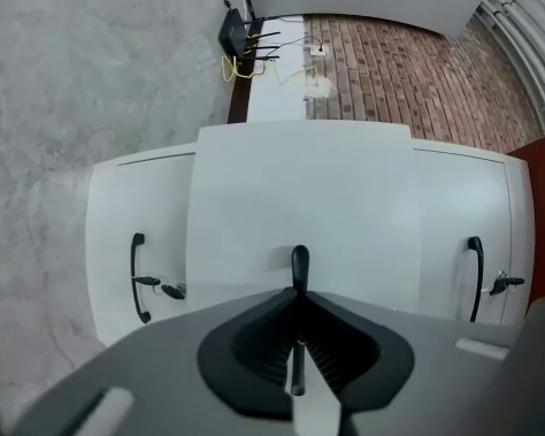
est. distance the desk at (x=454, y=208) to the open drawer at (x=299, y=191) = 6.6 inches
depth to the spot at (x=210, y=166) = 5.8 inches
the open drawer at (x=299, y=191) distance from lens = 5.2 inches
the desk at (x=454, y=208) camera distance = 4.8 inches
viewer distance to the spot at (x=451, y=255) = 4.7 inches
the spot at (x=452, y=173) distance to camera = 4.9 inches
